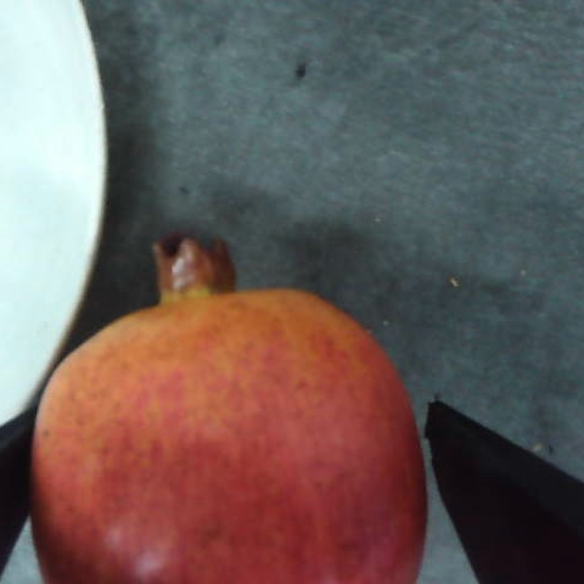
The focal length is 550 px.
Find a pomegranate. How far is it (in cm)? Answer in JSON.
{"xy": [225, 437], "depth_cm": 8.0}
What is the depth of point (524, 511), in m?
0.09
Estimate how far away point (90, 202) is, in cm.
13.3
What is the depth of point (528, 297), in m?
0.14
